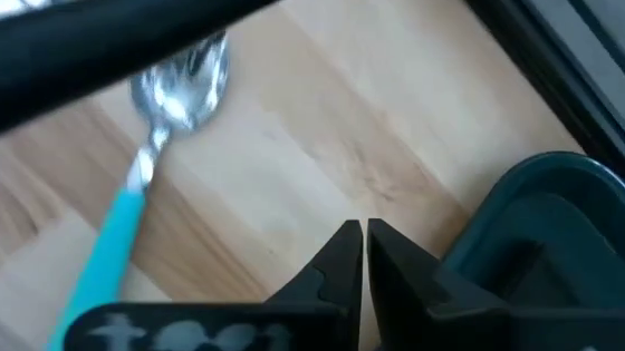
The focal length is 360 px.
In this image, the teal-handled spoon at (154, 136) sits on the gripper's left.
For the fingers to point right at the teal-handled spoon at (154, 136), the wrist-cam view says move up.
Along the gripper's pointing direction, the teal-handled spoon at (154, 136) lies ahead of the fingertips by 56 mm.
